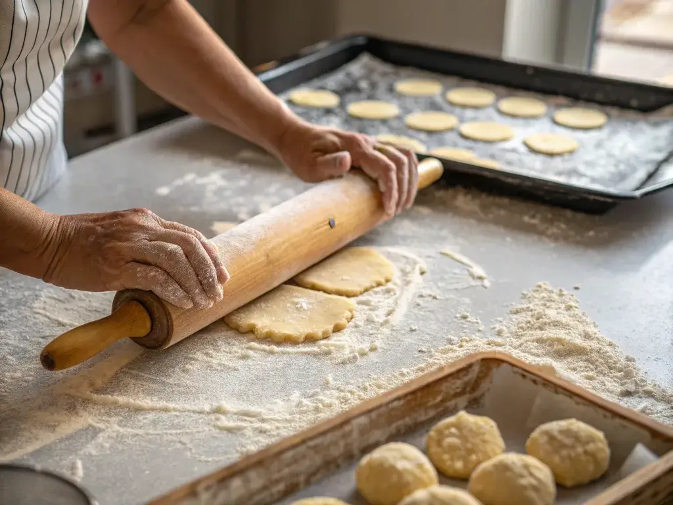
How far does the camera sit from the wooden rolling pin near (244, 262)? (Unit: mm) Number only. 973
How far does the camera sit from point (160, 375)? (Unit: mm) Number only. 915
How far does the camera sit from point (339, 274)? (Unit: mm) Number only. 1050
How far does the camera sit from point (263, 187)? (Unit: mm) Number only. 1219
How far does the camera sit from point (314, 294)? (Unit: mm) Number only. 1017
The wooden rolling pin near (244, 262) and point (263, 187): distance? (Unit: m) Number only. 0.257
